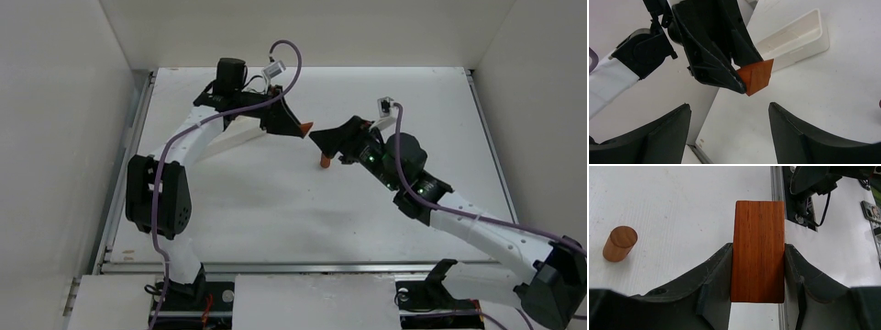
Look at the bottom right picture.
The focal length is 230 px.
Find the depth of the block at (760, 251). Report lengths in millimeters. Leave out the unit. 128
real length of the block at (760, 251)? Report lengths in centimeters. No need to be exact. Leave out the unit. 6
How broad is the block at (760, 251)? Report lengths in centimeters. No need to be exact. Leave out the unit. 3
